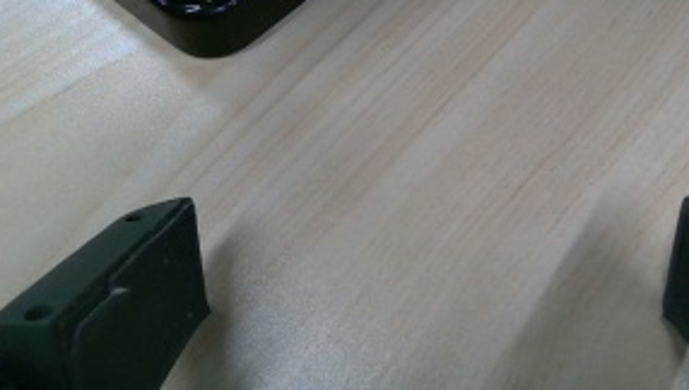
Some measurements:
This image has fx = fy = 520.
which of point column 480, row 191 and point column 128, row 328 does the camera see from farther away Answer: Point column 480, row 191
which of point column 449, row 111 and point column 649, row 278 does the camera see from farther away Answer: Point column 449, row 111
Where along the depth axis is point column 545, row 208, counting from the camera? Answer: 10.7 centimeters
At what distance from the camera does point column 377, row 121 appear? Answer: 11.8 centimeters
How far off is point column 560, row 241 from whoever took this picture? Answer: 10.3 centimeters
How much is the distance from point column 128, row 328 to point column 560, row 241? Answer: 7.9 centimeters
